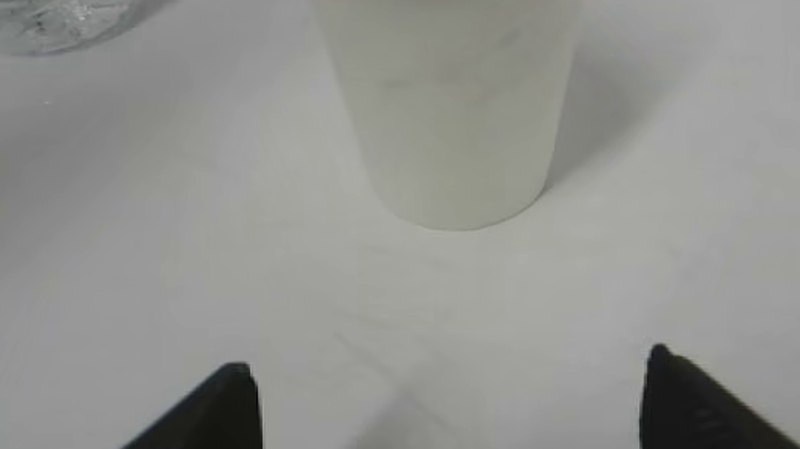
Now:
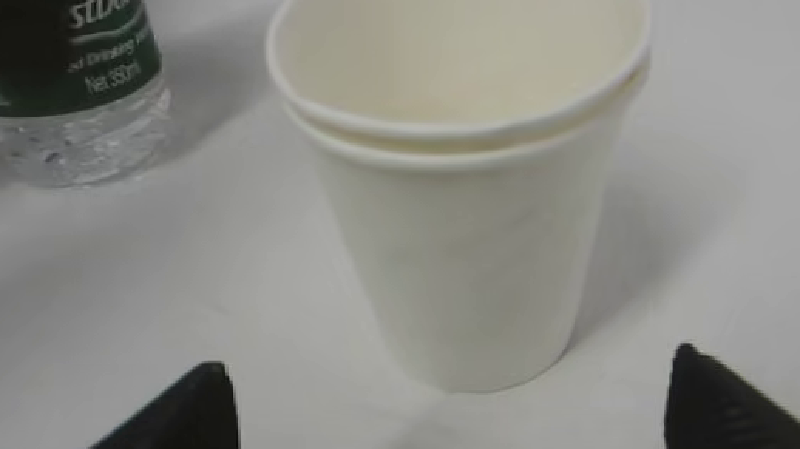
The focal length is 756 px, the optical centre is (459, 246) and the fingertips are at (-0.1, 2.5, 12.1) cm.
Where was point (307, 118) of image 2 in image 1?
out of view
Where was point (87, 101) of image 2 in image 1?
out of view
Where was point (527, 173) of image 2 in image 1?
out of view
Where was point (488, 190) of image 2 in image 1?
[478, 3]
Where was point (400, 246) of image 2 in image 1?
[391, 71]
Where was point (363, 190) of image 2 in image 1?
[357, 9]
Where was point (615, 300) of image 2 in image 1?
[588, 149]
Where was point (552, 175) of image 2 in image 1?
out of view
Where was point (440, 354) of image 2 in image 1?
[427, 191]
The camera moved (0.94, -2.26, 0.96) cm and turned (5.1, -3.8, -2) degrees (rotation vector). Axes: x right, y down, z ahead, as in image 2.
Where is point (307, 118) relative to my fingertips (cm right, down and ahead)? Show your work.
Same point in image 1: out of view, so can't triangulate
Estimated depth: about 13.6 cm
Right of the camera = (x - centre x) * depth / focal length = (307 - 459) * 13.6 / 756 = -2.7 cm
Down from the camera = (y - centre y) * depth / focal length = (118 - 246) * 13.6 / 756 = -2.3 cm
From the fingertips = (right, down, depth) - fingertips = (-2.7, -2.3, 13.6) - (-0.1, 2.5, 12.1) = (-2.6, -4.8, 1.5) cm
Between the fingers? no
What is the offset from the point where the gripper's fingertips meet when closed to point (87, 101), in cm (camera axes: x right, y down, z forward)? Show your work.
Same point in image 1: out of view, so can't triangulate
Estimated depth: about 23.9 cm
Right of the camera: about -11.6 cm
Down from the camera: about -4.6 cm
From the fingertips = (right, down, depth) - fingertips = (-11.6, -4.6, 23.9) - (-0.1, 2.5, 12.1) = (-11.5, -7.1, 11.8) cm
Between the fingers? no
